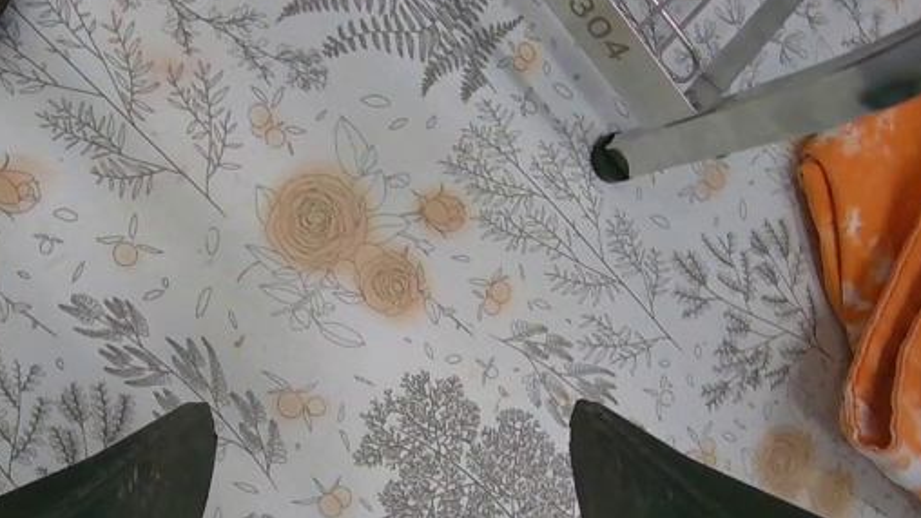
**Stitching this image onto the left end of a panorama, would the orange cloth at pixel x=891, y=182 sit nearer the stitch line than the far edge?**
yes

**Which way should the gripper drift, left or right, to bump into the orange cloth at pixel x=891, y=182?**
right

